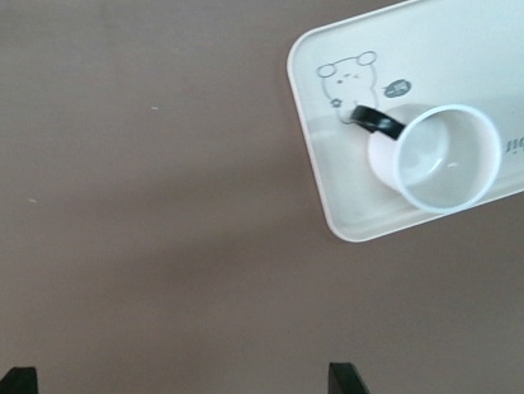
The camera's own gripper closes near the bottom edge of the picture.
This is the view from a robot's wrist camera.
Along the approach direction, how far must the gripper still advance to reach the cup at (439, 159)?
348 mm.
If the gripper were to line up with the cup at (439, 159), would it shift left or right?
Right.
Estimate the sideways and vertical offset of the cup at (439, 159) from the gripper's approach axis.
Right: 239 mm, up: 63 mm.
